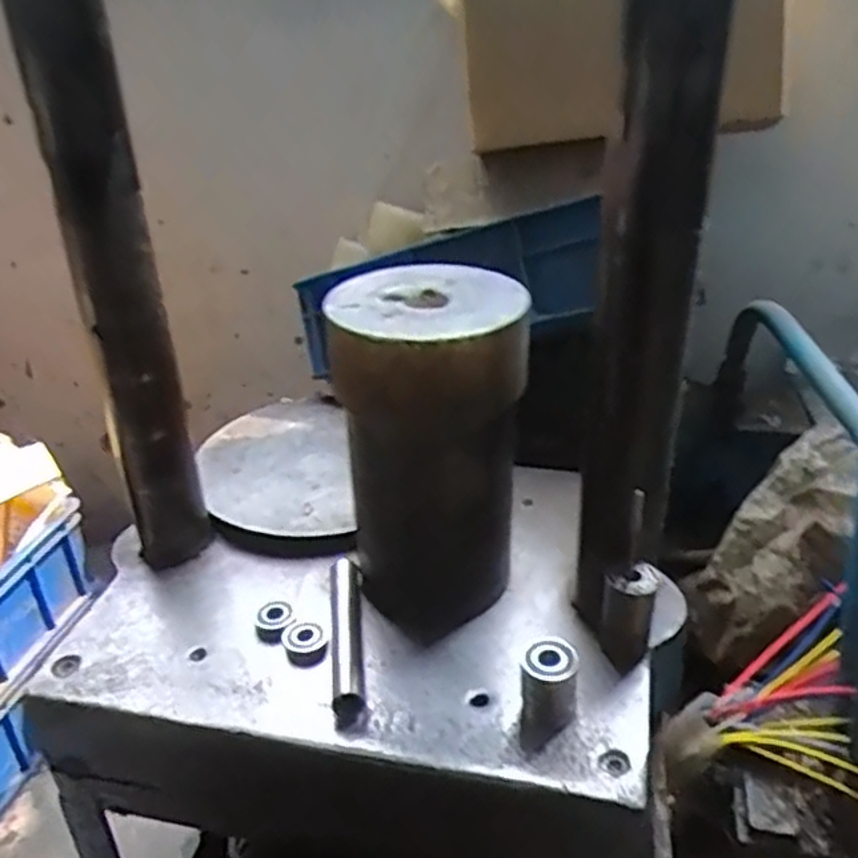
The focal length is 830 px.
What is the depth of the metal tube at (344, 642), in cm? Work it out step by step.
Edge pixels: (344, 557), (349, 725)
Real size ≈ 13.1 cm
Apparent size = √((349 - 344)² + (725 - 557)²) = 168 px
Depth = focal length × real size / apparent size = 830 × 13.1 / 168 = 64.7 cm
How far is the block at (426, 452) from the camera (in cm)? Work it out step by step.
Edge pixels: (429, 263), (429, 639)
Real size ≈ 29.8 cm
Apparent size = 639 - 263 = 376 px
Depth = focal length × real size / apparent size = 830 × 29.8 / 376 = 65.8 cm
